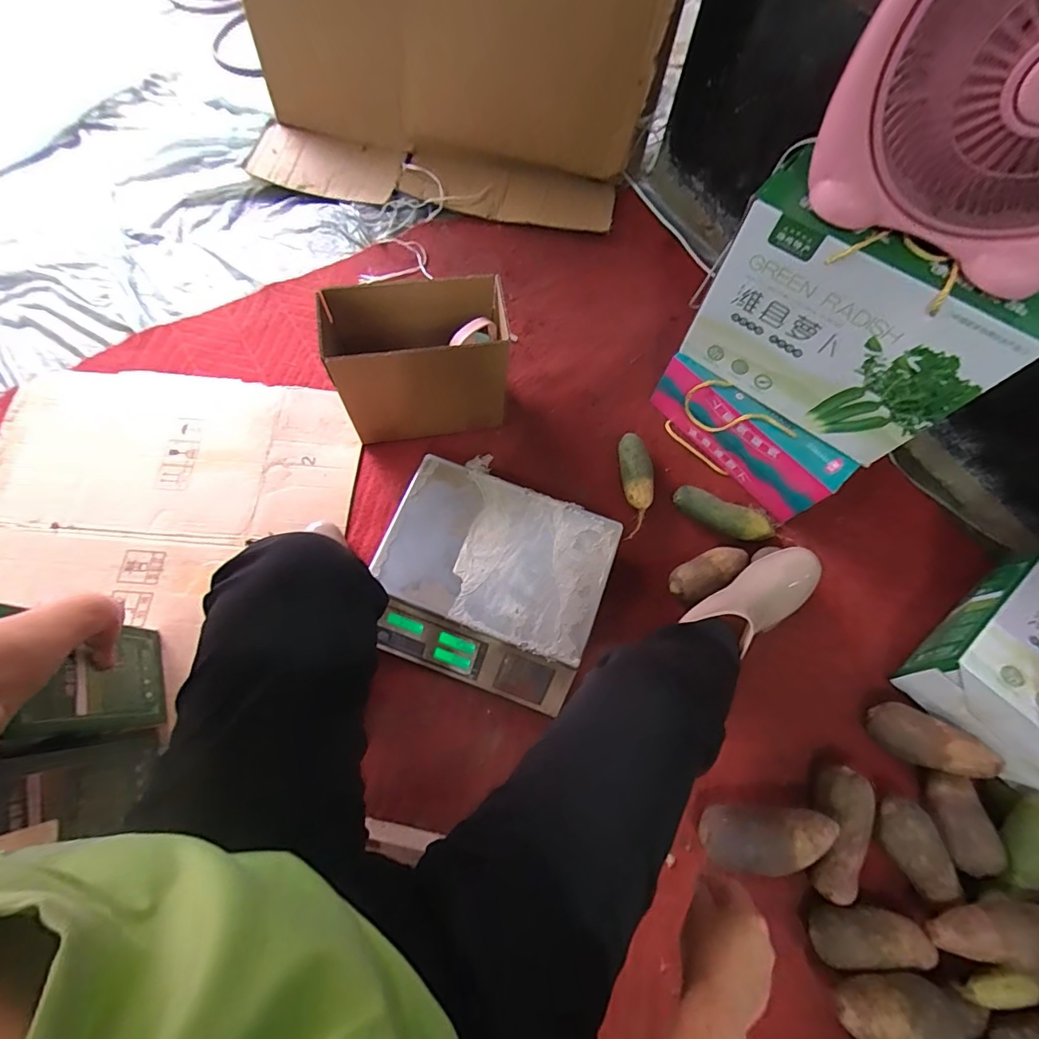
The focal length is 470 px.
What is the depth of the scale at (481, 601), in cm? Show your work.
Edges: (382, 537), (595, 621)
Physical size ≈ 35.7 cm
Apparent size = √((595 - 382)² + (621 - 537)²) = 229 px
Distance = focal length × physical size / apparent size = 470 × 35.7 / 229 = 73.3 cm
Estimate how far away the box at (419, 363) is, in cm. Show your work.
Edges: (320, 357), (510, 357)
Physical size ≈ 31.7 cm
Apparent size = 510 - 320 = 190 px
Distance = focal length × physical size / apparent size = 470 × 31.7 / 190 = 78.4 cm
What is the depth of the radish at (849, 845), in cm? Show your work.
Edges: (845, 765), (842, 906)
Physical size ≈ 19.1 cm
Apparent size = √((845 - 842)² + (906 - 765)²) = 141 px
Distance = focal length × physical size / apparent size = 470 × 19.1 / 141 = 63.7 cm
